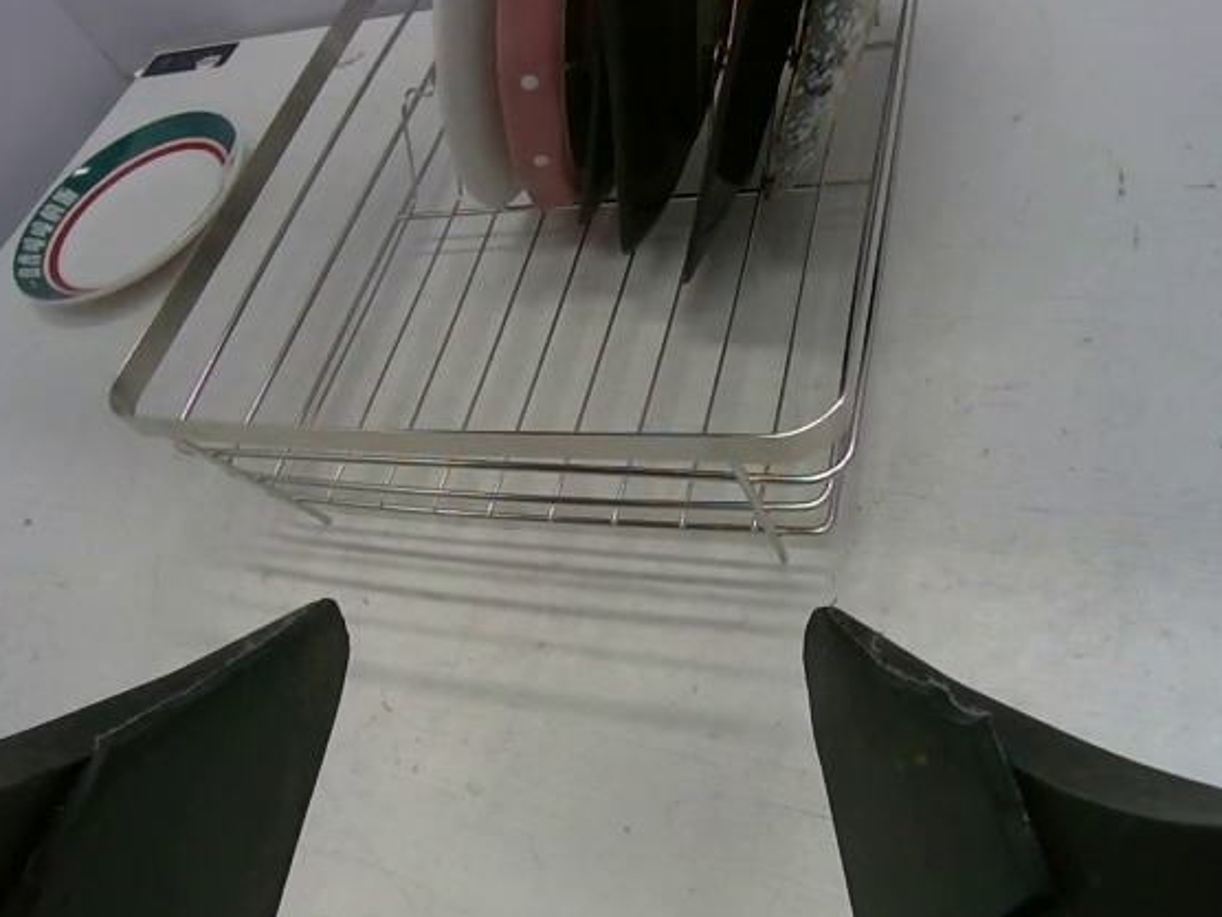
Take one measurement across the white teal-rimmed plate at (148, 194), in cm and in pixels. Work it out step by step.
Physical size ~ 19.8 cm
Opposite edges: (20, 289), (236, 130)
Apparent size = sqrt((236 - 20)**2 + (289 - 130)**2) = 268 px
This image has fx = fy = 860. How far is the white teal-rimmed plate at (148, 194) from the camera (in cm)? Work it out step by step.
Distance from the camera = focal length * physical size / apparent size = 860 * 19.8 / 268 = 63.5 cm
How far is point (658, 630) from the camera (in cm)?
35.5
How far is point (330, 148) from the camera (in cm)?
60.8
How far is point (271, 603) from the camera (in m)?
0.427
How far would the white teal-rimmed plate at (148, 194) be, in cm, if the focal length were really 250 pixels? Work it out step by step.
Distance from the camera = focal length * physical size / apparent size = 250 * 19.8 / 268 = 18.5 cm
